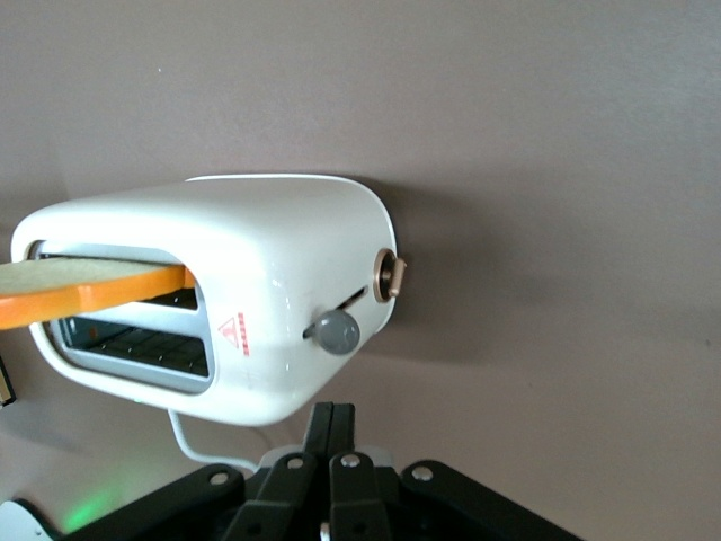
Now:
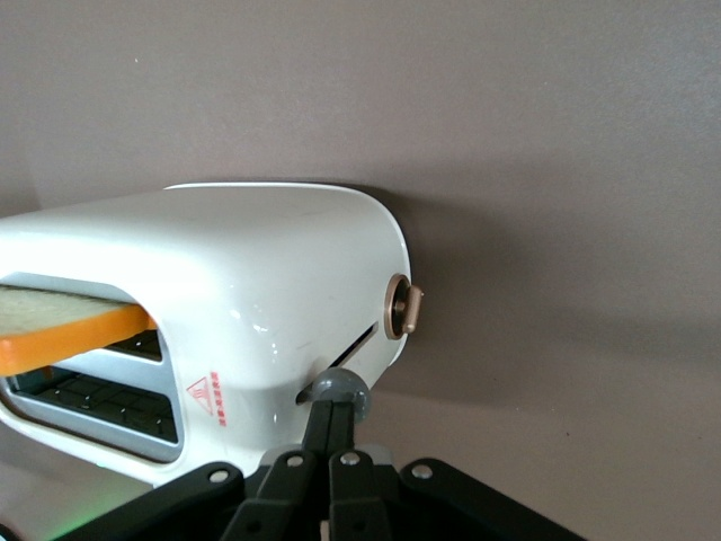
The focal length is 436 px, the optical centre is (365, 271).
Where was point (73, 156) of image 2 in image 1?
[100, 153]
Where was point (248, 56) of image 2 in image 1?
[257, 67]
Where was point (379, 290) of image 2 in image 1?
[368, 259]
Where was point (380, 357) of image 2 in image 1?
[370, 319]
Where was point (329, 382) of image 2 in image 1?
[328, 321]
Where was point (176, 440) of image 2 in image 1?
[207, 374]
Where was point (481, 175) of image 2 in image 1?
[454, 166]
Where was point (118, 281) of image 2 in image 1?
[165, 245]
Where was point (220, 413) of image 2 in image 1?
[244, 345]
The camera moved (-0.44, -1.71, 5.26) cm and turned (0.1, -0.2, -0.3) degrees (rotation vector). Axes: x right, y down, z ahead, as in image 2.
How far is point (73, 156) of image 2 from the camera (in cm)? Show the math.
In image 1: (100, 153)
Lens distortion: small
Without the rotation = (100, 153) rotated by (-0.1, 0.2, 0.3) degrees = (103, 153)
Shift in x = 103 - 73 = 30 px
Pixels from centre = 103 - 365 = -262 px
Depth = (focal length * move right - pixels from centre * move ahead) / shift = (436 * (-0.44) - (-262) * 5.26) / 30 = (-191.84 - (-1378.12)) / 30 = 1186.28 / 30 = 39.5 cm
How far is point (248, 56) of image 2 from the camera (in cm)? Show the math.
In image 1: (257, 67)
Lens distortion: small
Without the rotation = (257, 67) rotated by (-0.1, 0.2, 0.3) degrees = (260, 68)
Shift in x = 260 - 248 = 12 px
Pixels from centre = 260 - 365 = -105 px
Depth = (focal length * move right - pixels from centre * move ahead) / shift = (436 * (-0.44) - (-105) * 5.26) / 12 = (-191.84 - (-552.3)) / 12 = 360.46 / 12 = 30.0 cm
